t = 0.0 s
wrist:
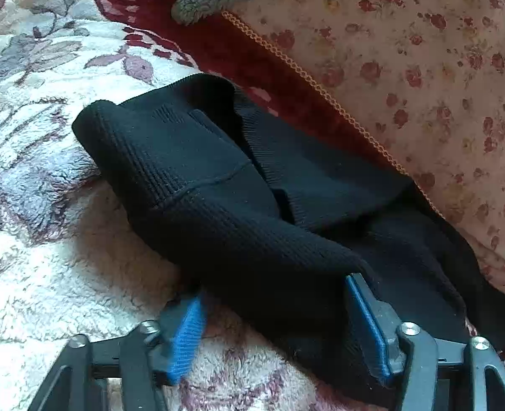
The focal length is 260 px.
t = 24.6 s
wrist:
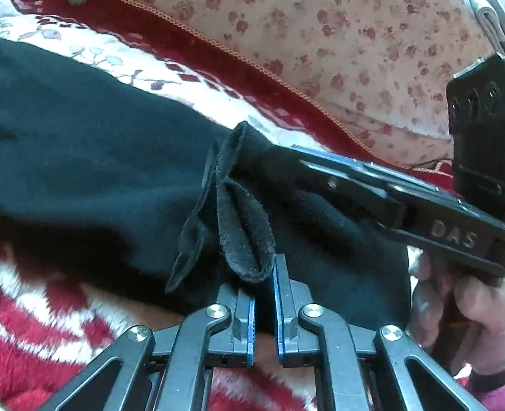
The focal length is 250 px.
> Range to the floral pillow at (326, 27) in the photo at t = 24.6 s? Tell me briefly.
Approximately 35.6 centimeters.
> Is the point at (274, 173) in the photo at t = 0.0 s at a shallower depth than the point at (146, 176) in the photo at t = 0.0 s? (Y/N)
N
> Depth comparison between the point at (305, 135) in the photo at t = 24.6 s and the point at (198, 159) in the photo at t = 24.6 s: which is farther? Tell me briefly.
The point at (305, 135) in the photo at t = 24.6 s, it's more distant.
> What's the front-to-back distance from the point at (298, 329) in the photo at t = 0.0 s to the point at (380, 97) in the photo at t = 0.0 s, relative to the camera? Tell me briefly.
By about 15.5 centimeters.
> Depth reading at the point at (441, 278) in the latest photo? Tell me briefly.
Maybe 11.4 centimeters.
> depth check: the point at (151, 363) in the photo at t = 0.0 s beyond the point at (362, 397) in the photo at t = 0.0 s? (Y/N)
N
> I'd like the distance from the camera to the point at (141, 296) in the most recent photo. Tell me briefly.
The depth is 12.6 centimeters.
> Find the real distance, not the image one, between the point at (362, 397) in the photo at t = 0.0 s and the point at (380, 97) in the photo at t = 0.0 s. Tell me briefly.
About 30.4 centimeters, straight-line.
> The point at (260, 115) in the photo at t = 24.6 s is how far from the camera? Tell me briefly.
The camera is 32.2 centimeters from the point at (260, 115) in the photo at t = 24.6 s.
